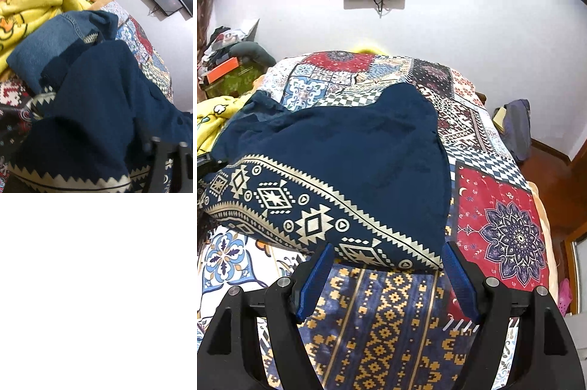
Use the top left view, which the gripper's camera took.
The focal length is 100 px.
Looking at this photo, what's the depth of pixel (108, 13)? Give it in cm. 19.4 cm.
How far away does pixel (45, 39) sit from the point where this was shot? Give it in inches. 4.4 in.
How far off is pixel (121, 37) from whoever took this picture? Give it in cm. 30.0 cm.
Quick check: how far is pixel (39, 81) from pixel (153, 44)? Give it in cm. 133.2 cm.
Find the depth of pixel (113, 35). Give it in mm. 237 mm.
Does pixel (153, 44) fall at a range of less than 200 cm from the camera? Yes.
